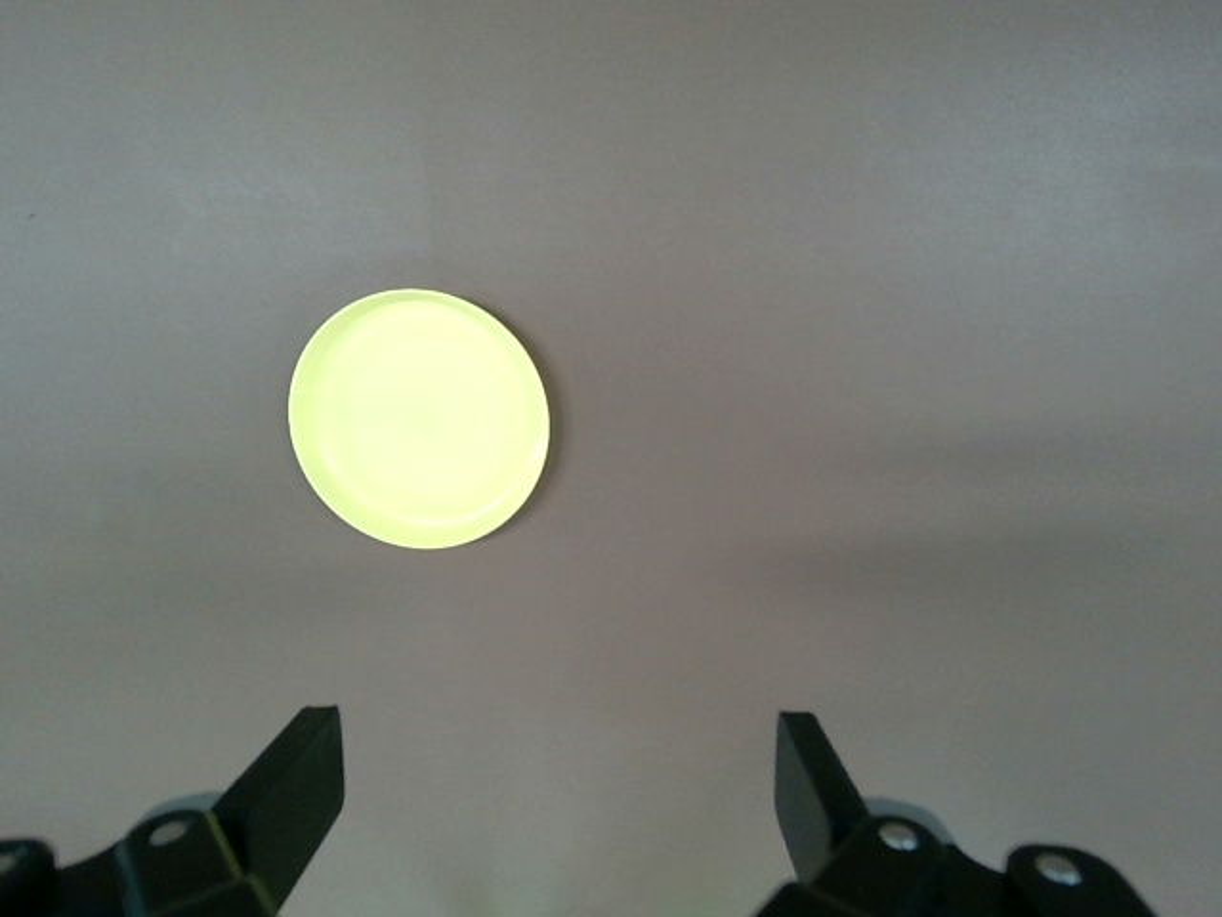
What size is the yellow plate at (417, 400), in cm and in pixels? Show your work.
Real size ≈ 18.5 cm
Edge pixels: (289, 419), (548, 419)
Apparent size = 548 - 289 = 259 px
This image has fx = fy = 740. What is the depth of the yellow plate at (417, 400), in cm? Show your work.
Depth = focal length * real size / apparent size = 740 * 18.5 / 259 = 52.9 cm
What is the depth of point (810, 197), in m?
0.493
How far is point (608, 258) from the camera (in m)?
0.507
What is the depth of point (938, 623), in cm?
55.6
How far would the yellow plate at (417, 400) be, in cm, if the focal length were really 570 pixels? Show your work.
Depth = focal length * real size / apparent size = 570 * 18.5 / 259 = 40.7 cm
